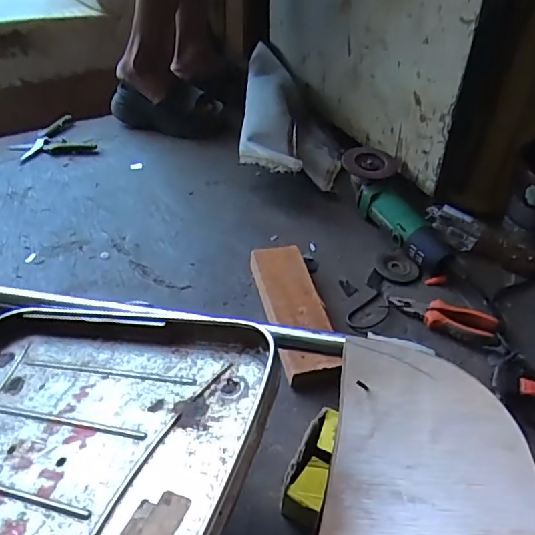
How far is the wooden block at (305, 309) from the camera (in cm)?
76.5
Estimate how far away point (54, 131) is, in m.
1.075
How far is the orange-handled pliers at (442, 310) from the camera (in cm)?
78.1
